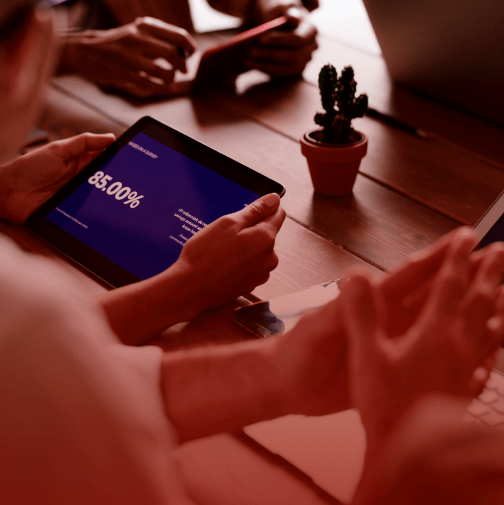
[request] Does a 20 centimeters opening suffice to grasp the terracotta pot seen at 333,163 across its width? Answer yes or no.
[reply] Yes
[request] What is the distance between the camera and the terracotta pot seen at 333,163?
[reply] 98.0 centimeters
